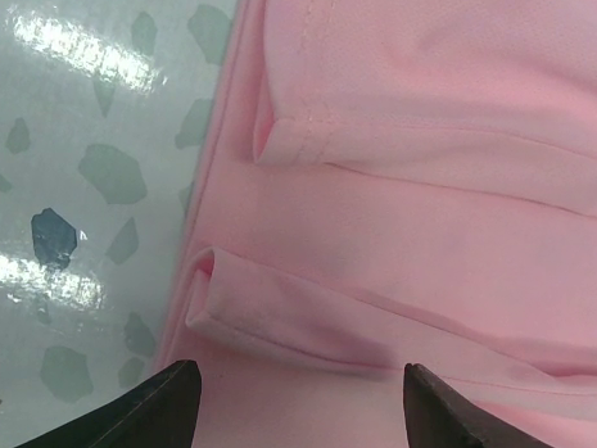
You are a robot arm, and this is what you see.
### The distance from the gripper fingertips to the pink cloth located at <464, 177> is what? Tell me briefly.
roughly 8.9 centimeters

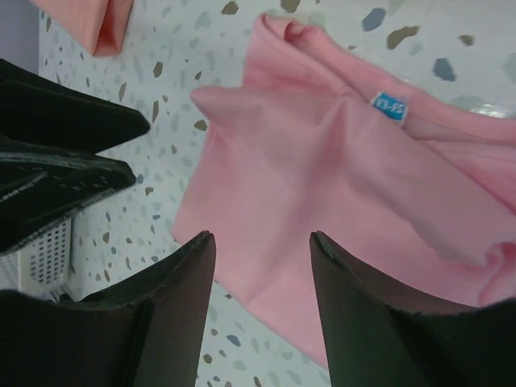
### The distance from the gripper fingertips to the pink t-shirt located at <301, 159> is what? Tell me briefly.
roughly 7.7 centimeters

